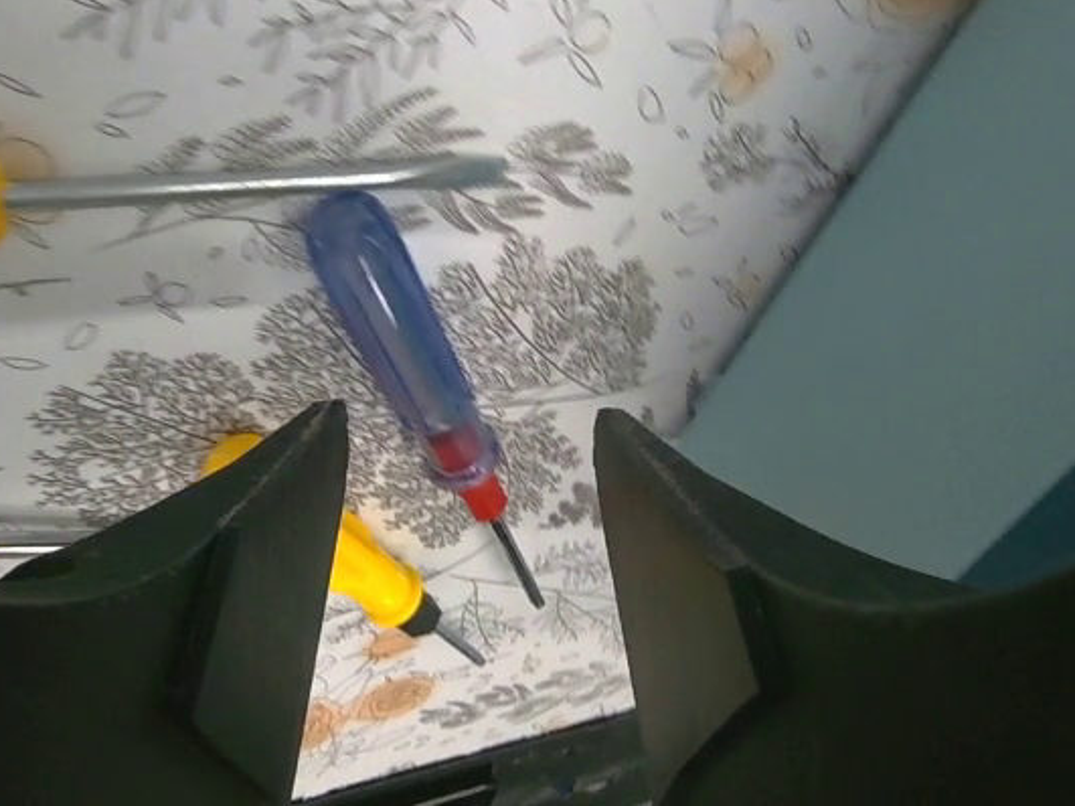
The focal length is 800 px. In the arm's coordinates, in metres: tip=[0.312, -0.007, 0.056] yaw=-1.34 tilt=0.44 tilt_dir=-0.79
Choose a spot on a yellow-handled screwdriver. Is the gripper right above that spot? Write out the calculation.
Yellow-handled screwdriver: pixel (385, 588)
Spot straight below the gripper: (426, 346)
Offset right in the image ≈ -0.014 m
Offset up in the image ≈ -0.081 m
Image right, in the arm's axes = (cos(yaw), sin(yaw)) = (cos(-1.34), sin(-1.34)) = (0.229, -0.973)
Image up, in the arm's axes = (-sin(yaw), cos(yaw)) = (0.973, 0.229)
Move = offset right × image right + offset up × image up = -0.014 × (0.229, -0.973) + (-0.081) × (0.973, 0.229) = (-0.082, -0.005) m
Target = tip + move = (0.312, -0.007) + (-0.082, -0.005) = (0.230, -0.012) m
Length of the move = √((-0.082)² + (-0.005)²) = 0.082 m
Lined up (within 0.02 m)? 0.082 ≥ 0.02, so no
